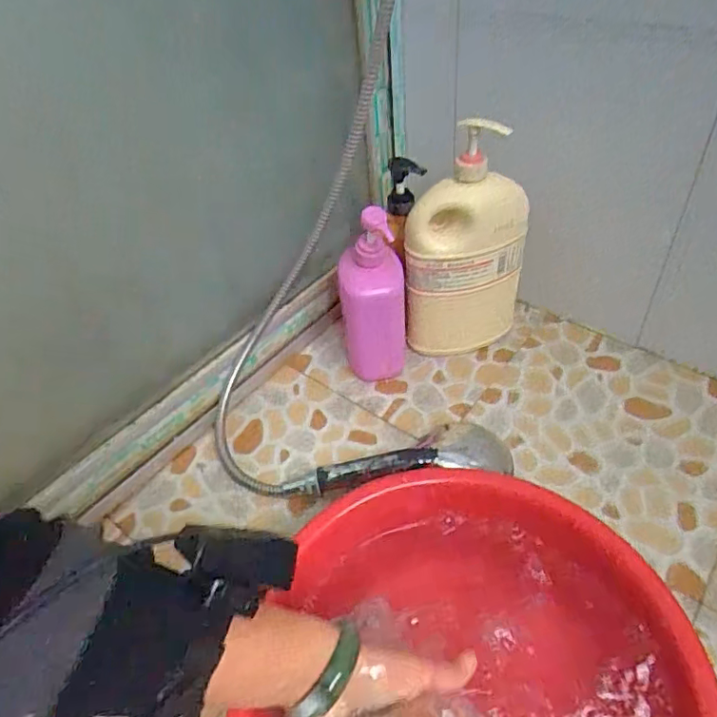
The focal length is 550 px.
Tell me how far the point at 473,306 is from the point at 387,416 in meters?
0.192

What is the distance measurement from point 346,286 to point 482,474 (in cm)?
30.2

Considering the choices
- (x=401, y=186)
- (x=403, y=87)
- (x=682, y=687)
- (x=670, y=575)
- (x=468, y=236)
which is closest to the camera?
(x=682, y=687)

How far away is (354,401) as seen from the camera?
30.37 inches

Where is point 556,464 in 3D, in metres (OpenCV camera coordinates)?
(0.242, 0.129, 0.676)

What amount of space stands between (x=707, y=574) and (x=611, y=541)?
0.175 metres

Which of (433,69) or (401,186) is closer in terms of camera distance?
(401,186)

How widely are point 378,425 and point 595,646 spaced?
1.186 feet

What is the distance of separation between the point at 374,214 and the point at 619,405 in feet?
1.332

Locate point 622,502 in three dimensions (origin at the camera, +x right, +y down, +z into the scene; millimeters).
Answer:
(301, 164, 632)

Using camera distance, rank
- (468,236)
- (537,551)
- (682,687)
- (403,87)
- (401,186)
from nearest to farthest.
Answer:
1. (682,687)
2. (537,551)
3. (468,236)
4. (401,186)
5. (403,87)

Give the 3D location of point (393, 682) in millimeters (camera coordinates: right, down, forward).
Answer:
(23, 219, 374)

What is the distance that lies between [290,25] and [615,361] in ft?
2.112

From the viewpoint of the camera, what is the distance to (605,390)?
75.0 cm

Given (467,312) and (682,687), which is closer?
(682,687)

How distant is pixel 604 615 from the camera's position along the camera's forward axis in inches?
18.24

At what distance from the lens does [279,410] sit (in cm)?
78.3

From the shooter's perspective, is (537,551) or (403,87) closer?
(537,551)

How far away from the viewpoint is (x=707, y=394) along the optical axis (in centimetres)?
73.8

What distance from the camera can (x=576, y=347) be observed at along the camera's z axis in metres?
0.811

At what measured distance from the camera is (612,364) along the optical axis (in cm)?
78.6

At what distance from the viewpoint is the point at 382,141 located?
85.8 centimetres

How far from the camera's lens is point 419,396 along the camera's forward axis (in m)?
0.765
